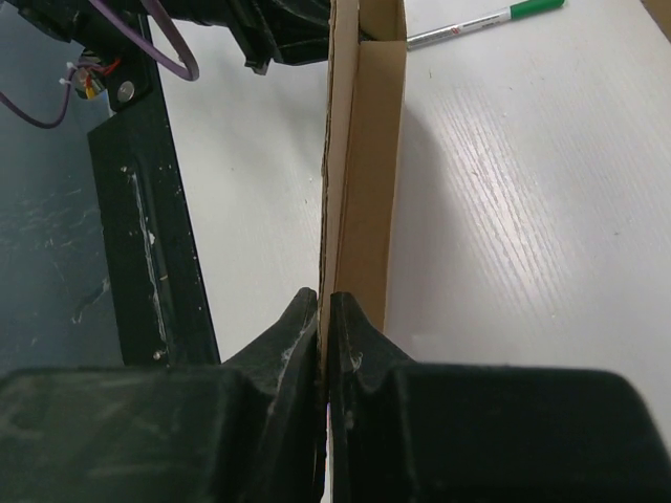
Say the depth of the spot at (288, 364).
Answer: ~0.079 m.
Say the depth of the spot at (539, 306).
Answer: ~0.324 m.
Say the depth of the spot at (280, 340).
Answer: ~0.094 m.
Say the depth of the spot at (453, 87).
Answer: ~0.376 m.
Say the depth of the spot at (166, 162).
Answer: ~0.503 m.
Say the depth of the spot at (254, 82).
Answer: ~0.468 m.
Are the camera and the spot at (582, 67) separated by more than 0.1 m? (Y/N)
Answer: Y.
